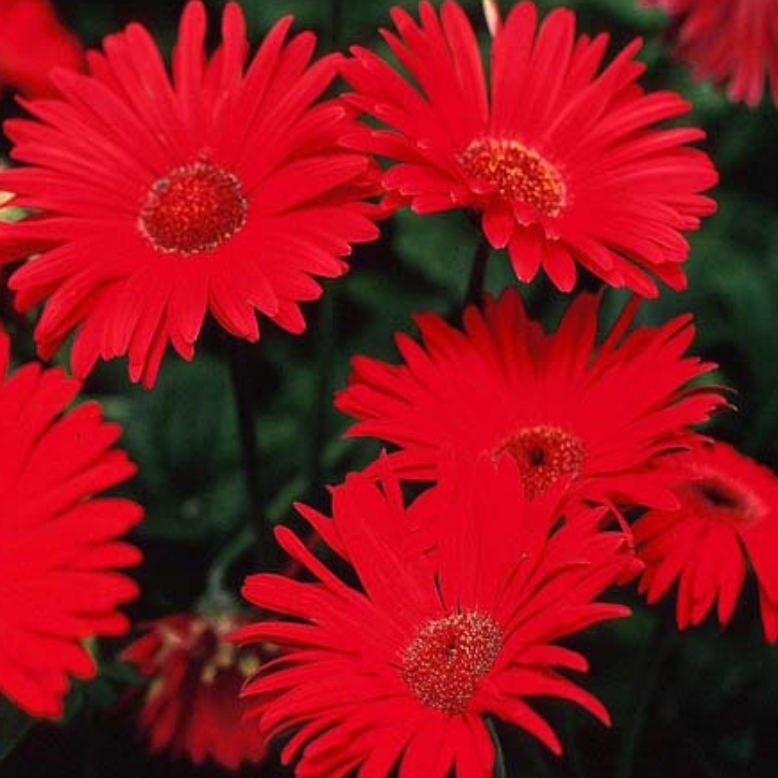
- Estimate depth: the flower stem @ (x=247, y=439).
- Estimated at 525 mm.
